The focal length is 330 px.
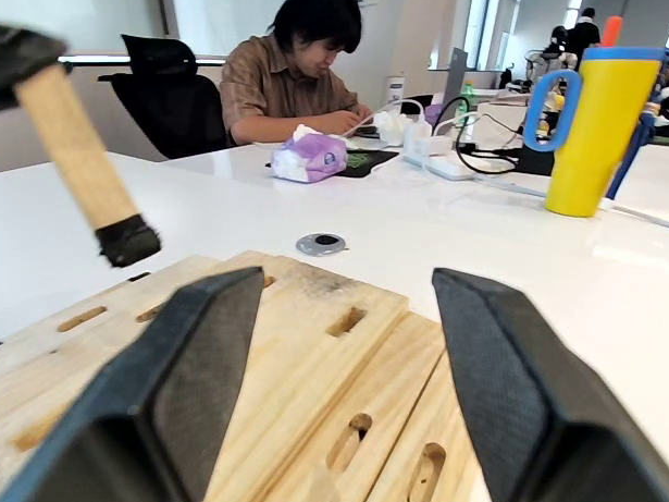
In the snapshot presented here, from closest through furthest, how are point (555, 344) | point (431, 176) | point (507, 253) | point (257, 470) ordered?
point (555, 344) < point (257, 470) < point (507, 253) < point (431, 176)

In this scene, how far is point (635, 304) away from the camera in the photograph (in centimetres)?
28.2

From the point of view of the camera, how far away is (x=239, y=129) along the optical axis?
986 mm

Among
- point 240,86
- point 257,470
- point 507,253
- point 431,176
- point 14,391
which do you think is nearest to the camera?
point 257,470

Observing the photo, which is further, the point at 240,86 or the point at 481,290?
the point at 240,86

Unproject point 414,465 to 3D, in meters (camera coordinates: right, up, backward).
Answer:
(0.036, -0.096, -0.143)

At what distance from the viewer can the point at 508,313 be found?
0.218ft

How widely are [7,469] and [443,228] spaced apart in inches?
16.94

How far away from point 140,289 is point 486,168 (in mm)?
647

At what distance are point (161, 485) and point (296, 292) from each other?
203mm

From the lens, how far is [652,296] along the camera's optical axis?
292 mm

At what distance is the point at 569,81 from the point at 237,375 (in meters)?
0.513

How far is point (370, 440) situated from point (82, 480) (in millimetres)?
129

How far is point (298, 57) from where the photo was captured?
1025 millimetres

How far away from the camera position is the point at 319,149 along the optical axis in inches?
25.13

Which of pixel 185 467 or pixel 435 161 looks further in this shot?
pixel 435 161

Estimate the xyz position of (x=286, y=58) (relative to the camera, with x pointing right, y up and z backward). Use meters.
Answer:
(-0.148, 0.596, -1.054)

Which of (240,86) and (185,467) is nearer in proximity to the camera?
(185,467)

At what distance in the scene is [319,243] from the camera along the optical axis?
0.387 metres

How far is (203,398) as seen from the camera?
2.61 inches

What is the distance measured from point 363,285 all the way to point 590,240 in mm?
318

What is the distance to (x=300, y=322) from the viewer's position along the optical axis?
226mm

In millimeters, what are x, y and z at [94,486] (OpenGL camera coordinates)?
(-36, -35, -48)
